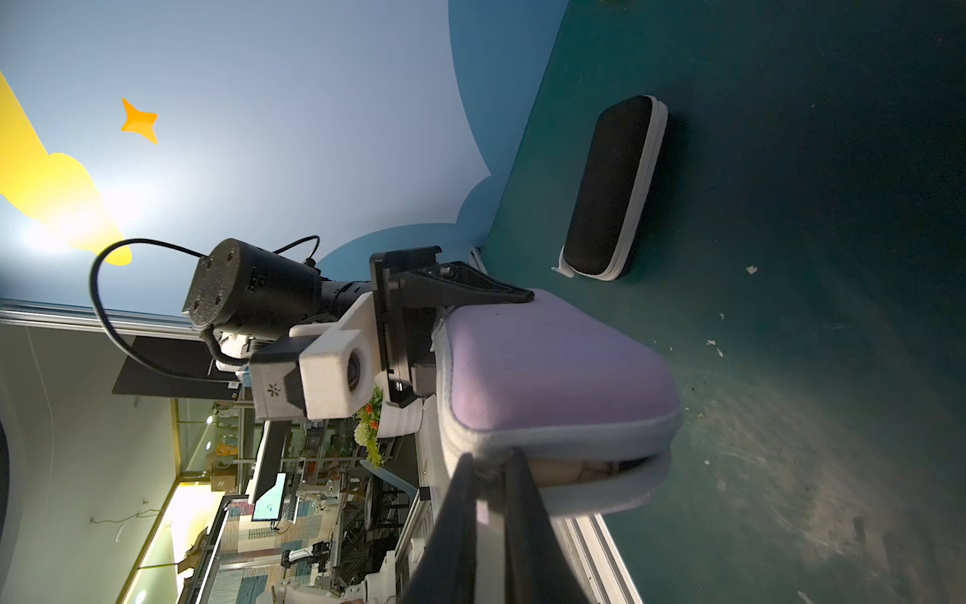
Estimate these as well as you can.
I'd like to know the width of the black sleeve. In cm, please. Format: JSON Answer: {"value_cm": 7.5}
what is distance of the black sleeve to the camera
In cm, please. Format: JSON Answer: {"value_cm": 34.0}
